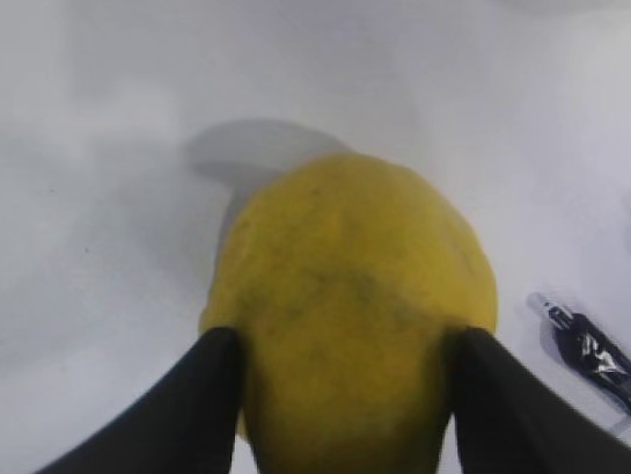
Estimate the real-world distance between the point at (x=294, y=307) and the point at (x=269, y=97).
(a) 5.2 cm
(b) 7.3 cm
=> (b) 7.3 cm
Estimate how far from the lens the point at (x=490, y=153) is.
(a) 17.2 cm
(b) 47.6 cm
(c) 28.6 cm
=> (a) 17.2 cm
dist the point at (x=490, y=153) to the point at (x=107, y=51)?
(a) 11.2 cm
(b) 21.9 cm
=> (a) 11.2 cm
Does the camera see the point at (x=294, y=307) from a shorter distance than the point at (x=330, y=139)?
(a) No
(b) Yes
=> (b) Yes
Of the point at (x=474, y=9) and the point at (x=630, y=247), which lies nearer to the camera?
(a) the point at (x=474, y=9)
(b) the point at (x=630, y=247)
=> (a) the point at (x=474, y=9)
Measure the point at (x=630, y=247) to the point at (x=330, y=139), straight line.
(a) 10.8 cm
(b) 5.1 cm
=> (a) 10.8 cm
